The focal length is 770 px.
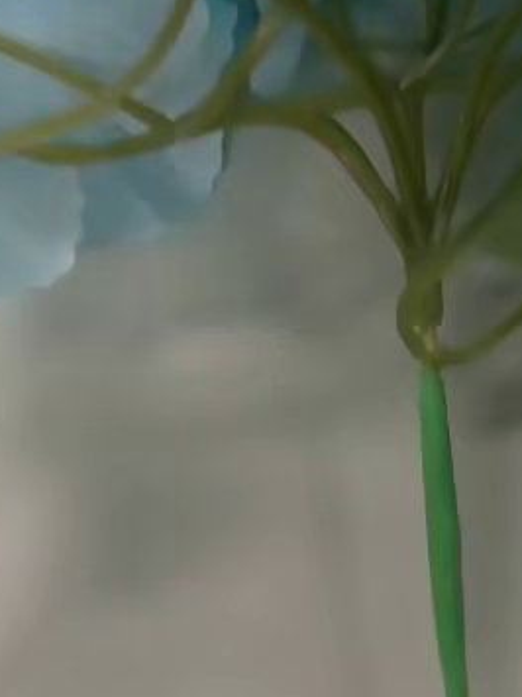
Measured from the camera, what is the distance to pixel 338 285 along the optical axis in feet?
0.410

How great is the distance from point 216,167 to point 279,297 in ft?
0.080

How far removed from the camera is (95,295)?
130 millimetres

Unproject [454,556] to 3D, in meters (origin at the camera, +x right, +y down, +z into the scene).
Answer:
(0.029, 0.031, 0.111)

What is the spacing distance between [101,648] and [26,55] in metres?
0.083

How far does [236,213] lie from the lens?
0.427ft

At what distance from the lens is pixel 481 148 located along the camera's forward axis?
0.127 meters

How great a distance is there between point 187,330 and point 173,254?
1.3 centimetres

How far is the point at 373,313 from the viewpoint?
12.3 centimetres

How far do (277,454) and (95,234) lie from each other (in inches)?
1.87

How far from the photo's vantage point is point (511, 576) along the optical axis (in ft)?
0.365

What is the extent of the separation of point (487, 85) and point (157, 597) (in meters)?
0.097

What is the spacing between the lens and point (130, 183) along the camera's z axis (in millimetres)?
129

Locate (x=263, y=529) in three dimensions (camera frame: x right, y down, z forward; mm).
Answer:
(0, 28, 117)

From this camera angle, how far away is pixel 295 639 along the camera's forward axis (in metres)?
0.113

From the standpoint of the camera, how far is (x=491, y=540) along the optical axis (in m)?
0.113

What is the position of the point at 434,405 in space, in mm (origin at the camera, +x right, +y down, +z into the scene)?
(26, 9, 114)

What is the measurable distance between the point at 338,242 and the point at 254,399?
0.094 feet
